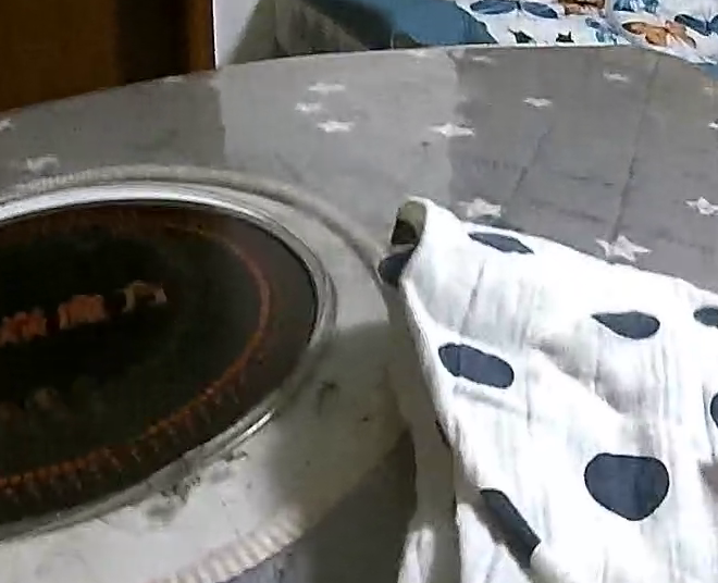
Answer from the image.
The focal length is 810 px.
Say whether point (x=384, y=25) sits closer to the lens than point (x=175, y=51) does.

yep

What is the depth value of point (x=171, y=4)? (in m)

2.26

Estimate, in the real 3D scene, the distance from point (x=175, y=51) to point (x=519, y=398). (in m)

2.30

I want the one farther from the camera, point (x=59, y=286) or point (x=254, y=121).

point (x=254, y=121)

